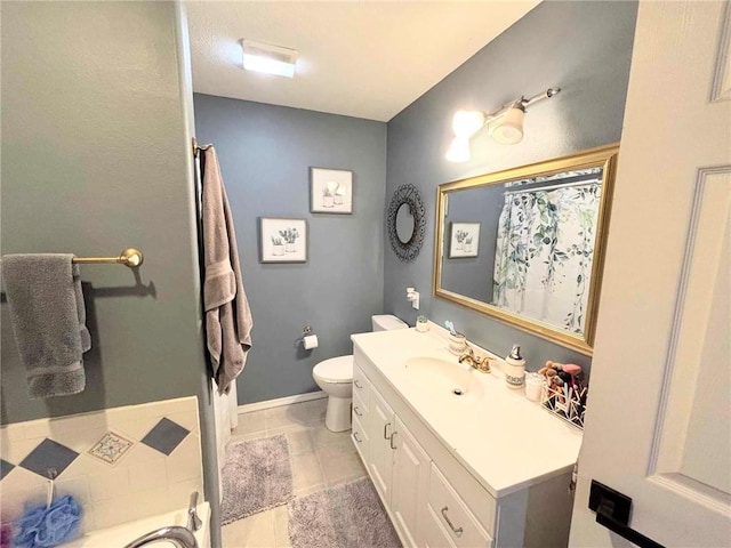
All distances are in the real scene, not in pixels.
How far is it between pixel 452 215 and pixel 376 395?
3.65 feet

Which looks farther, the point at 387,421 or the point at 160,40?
the point at 387,421

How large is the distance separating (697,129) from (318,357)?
253cm

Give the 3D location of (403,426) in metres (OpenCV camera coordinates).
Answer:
(0.16, 0.66, 1.31)

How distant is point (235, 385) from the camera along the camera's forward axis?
237 centimetres

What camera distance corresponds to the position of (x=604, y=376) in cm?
63

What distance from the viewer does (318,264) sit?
2.49 meters

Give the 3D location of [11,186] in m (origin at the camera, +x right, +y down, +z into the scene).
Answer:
(-0.91, -0.22, 0.78)

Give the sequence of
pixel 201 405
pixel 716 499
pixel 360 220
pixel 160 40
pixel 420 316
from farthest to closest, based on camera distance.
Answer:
1. pixel 360 220
2. pixel 420 316
3. pixel 201 405
4. pixel 160 40
5. pixel 716 499

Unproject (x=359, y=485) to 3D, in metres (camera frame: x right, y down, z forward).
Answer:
(-0.04, 1.24, 1.79)

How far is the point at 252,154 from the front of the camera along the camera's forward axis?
2213 mm

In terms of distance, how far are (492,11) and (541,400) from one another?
5.28 ft

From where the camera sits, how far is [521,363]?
1314mm

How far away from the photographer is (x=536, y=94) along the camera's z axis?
127cm

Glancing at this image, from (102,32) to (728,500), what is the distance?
5.38ft

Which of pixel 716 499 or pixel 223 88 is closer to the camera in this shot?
pixel 716 499

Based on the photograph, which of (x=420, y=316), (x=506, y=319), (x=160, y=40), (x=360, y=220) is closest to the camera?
(x=160, y=40)

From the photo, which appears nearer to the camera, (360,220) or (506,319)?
(506,319)

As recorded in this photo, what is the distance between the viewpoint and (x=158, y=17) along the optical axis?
0.82 metres

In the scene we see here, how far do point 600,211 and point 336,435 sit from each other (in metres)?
2.09

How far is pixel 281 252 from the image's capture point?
2.36 metres

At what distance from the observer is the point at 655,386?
1.83 ft

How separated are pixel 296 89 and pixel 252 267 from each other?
4.17 ft
